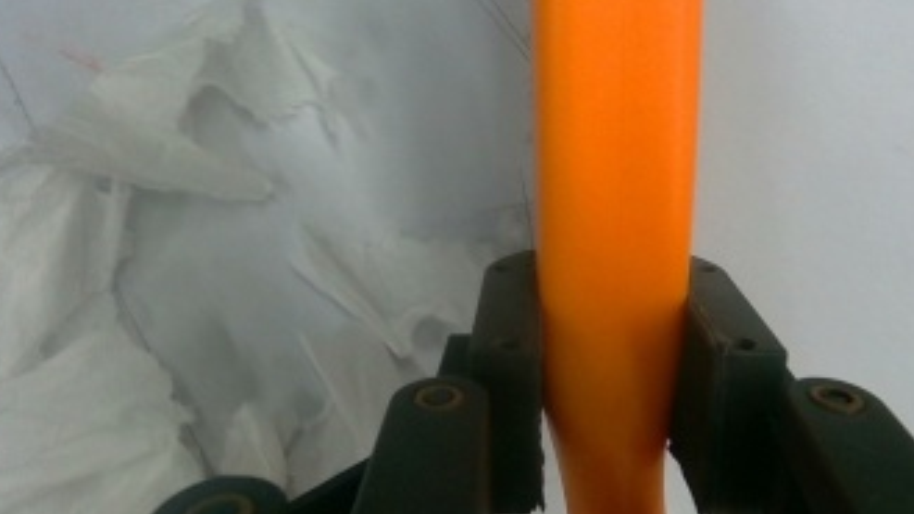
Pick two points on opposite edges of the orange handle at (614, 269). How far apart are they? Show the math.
Real span ≈ 2.1 cm
Opposite edges: (540, 269), (687, 269)
Span in the image = 687 − 540 = 147 px
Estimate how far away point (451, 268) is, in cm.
15.3
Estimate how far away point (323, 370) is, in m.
0.143
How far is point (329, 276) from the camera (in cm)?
14.3
